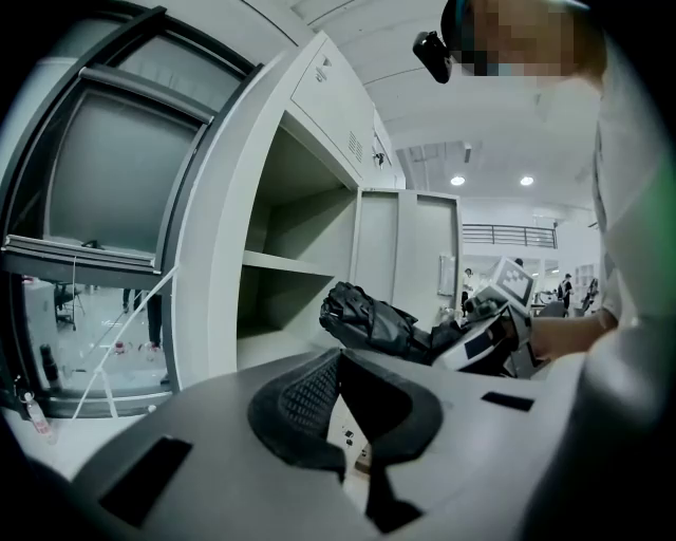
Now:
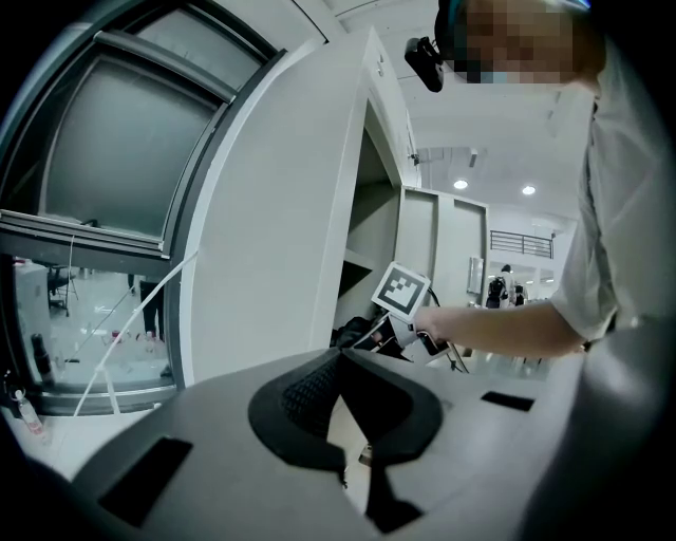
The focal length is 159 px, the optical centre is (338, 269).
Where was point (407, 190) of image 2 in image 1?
[364, 192]
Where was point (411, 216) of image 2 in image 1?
[370, 217]
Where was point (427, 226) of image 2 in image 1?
[387, 227]
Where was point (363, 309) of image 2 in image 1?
hidden
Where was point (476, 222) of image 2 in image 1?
[446, 216]
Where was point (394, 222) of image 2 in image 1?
[351, 226]
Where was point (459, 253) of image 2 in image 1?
[426, 252]
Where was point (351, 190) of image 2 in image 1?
[244, 209]
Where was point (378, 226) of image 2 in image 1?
[339, 231]
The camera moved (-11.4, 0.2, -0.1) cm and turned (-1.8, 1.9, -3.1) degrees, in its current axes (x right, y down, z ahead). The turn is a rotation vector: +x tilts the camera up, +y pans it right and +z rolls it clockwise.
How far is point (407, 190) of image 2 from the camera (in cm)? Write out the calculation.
In image 1: (364, 192)
Lens distortion: too large to triangulate
Depth by eye ≈ 37.1 cm
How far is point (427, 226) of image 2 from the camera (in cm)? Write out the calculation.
In image 1: (387, 227)
Lens distortion: too large to triangulate
Depth by eye ≈ 36.1 cm
